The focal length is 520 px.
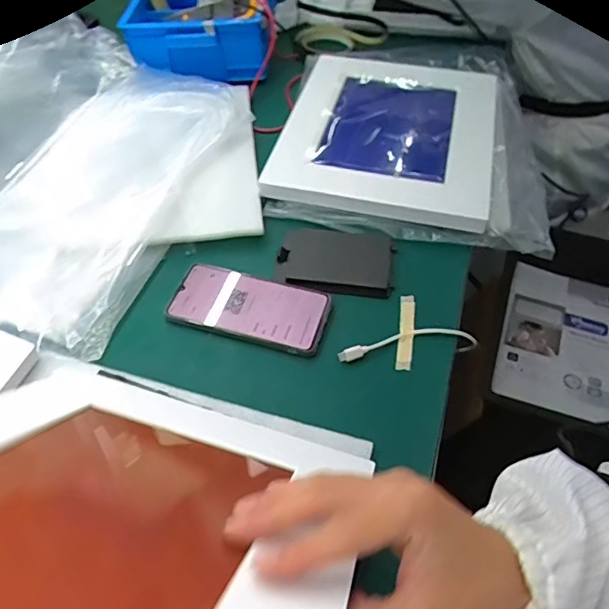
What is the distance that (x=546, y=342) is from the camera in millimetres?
977

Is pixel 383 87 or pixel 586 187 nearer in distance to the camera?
pixel 383 87

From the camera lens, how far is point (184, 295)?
1.661 ft

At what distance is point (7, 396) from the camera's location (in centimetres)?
41.6

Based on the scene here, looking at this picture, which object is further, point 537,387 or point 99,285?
point 537,387

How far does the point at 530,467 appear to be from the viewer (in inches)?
12.15

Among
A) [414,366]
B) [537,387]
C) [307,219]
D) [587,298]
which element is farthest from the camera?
[587,298]

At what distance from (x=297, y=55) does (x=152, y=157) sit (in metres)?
0.35

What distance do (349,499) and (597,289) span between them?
1.06m

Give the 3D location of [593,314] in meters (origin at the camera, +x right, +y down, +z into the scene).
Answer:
(0.577, 0.020, 1.033)

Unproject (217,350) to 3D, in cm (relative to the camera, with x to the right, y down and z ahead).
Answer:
(-8.0, 4.2, 47.4)

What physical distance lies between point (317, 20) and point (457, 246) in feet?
1.73

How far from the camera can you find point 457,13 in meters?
0.78

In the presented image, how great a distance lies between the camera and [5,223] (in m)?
0.55

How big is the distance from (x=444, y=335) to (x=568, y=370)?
0.58m

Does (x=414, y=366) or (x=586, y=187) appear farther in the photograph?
(x=586, y=187)

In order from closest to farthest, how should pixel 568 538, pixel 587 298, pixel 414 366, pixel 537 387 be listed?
pixel 568 538, pixel 414 366, pixel 537 387, pixel 587 298

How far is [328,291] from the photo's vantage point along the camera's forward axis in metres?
0.52

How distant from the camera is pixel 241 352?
18.52 inches

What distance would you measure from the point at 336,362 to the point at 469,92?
0.45 metres

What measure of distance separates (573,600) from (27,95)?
703mm

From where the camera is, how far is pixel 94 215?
1.816 ft

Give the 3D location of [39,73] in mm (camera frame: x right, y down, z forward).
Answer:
(-325, -284, 634)
